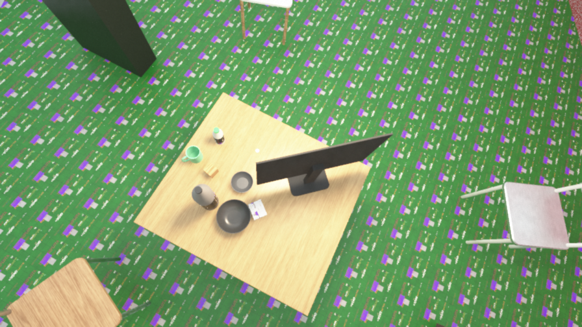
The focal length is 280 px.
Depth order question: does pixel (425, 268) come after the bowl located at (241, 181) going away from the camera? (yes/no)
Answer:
yes
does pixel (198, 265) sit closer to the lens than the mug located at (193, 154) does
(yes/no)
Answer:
no
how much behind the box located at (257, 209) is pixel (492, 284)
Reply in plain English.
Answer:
My estimate is 0.77 m.
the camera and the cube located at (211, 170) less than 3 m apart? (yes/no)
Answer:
yes
